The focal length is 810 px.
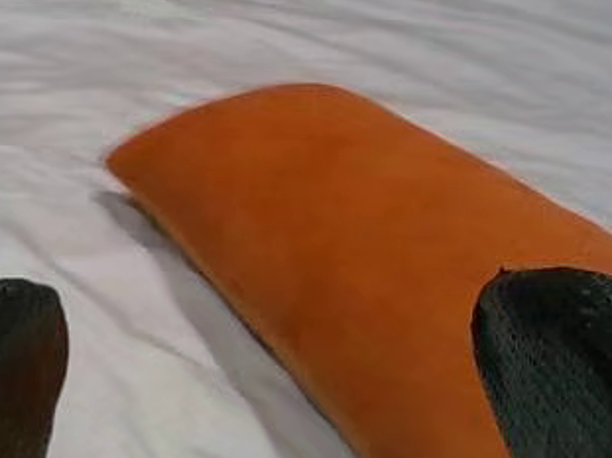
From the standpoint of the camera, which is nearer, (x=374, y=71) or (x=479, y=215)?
(x=479, y=215)

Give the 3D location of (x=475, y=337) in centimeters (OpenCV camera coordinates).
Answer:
(2.2, 1.4, 10.7)

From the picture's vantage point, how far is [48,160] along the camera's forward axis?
0.768 metres

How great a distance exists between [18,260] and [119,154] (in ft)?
0.410

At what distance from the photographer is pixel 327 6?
3.585 feet

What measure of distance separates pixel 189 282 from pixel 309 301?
16.2cm

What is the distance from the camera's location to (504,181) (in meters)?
0.544

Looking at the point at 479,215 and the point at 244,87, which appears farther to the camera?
the point at 244,87

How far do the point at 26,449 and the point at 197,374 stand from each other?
459 mm

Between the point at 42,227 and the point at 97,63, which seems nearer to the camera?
the point at 42,227

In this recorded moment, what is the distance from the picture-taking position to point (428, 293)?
44.5 cm

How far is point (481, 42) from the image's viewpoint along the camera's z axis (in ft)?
3.273

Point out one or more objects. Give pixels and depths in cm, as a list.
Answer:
- pillow (449, 260): 46.4 cm

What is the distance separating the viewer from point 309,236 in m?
0.508

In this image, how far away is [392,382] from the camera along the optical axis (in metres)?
0.417

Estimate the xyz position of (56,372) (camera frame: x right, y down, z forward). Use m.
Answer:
(-0.032, 0.019, 0.101)

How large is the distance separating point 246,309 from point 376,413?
14.0 centimetres

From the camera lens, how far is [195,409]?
0.509 meters
